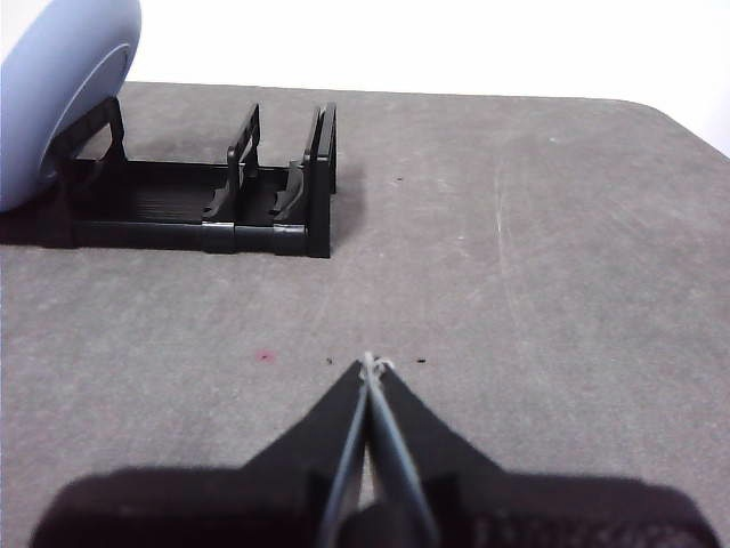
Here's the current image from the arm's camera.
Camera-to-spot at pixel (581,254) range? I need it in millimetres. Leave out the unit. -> 396
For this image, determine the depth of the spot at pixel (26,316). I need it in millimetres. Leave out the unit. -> 307
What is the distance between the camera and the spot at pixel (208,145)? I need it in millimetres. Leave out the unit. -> 539
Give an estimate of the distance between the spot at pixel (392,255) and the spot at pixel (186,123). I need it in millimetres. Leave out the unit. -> 339
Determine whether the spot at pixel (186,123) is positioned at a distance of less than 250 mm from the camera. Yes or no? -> no
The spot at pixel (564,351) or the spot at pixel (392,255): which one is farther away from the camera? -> spot at pixel (392,255)
